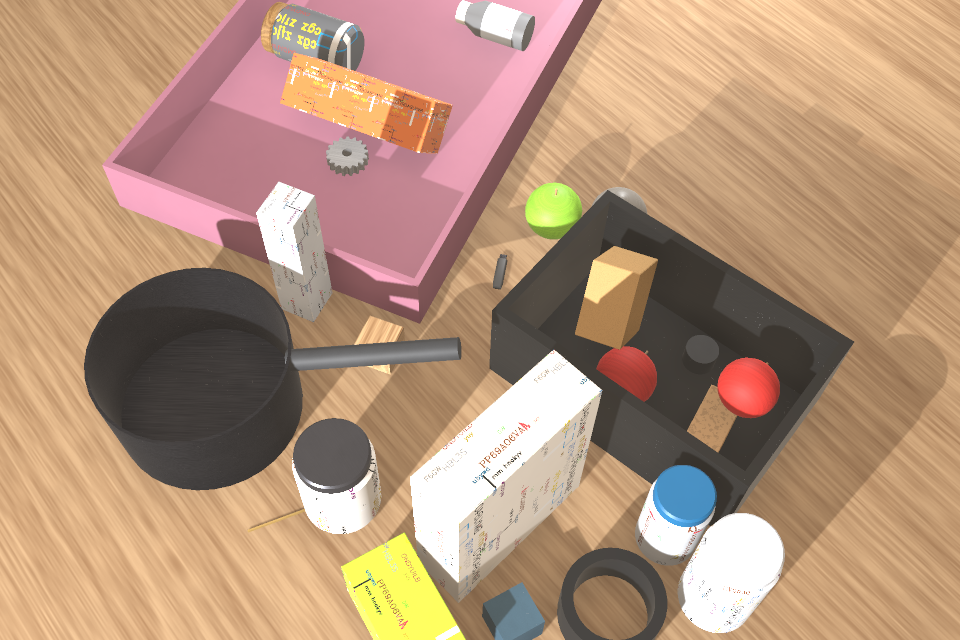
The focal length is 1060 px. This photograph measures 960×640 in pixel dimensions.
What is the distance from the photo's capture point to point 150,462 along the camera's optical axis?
103.8 cm

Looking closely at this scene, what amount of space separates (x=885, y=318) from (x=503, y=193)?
46.8 cm

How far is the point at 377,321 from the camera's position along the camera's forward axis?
1.145 m

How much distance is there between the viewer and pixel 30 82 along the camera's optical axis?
1377 mm

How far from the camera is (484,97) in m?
1.373

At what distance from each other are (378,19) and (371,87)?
0.234 meters

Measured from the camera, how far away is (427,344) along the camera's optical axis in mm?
1016

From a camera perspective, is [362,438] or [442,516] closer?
[442,516]

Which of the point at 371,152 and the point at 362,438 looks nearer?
the point at 362,438

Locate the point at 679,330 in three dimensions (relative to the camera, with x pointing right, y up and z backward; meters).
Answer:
(0.224, -0.012, -1.190)

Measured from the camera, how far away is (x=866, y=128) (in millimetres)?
1360

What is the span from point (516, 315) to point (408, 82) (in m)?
0.465

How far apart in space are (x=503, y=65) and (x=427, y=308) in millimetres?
394

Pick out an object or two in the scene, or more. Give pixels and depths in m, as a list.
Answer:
- box [503, 474]: 0.870 m

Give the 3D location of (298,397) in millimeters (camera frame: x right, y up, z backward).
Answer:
(-189, -81, -1103)

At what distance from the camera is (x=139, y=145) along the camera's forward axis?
49.25 inches

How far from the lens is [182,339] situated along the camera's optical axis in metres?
1.172

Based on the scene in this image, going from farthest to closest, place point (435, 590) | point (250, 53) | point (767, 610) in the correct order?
point (250, 53)
point (767, 610)
point (435, 590)
